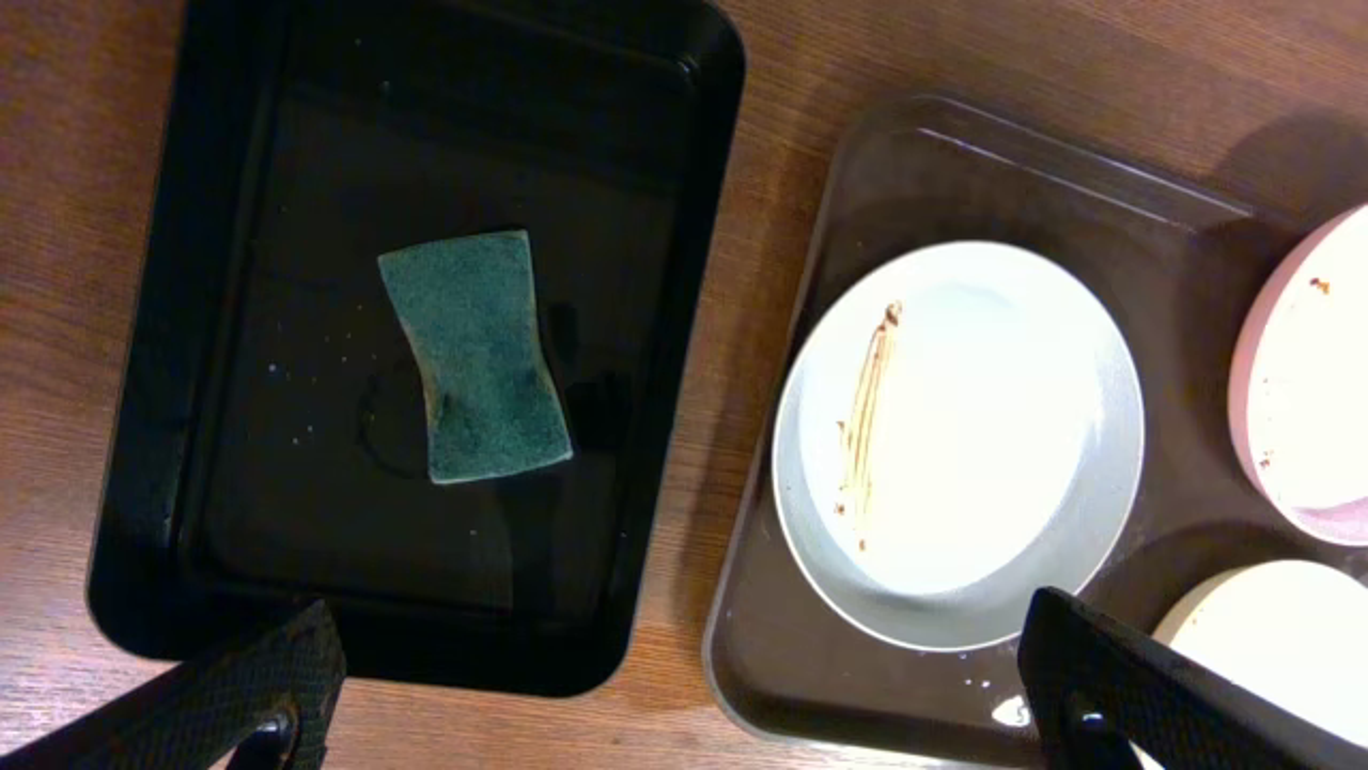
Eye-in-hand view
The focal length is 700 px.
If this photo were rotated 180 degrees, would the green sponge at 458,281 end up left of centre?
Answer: no
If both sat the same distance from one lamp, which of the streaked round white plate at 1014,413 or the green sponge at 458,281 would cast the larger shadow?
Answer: the streaked round white plate
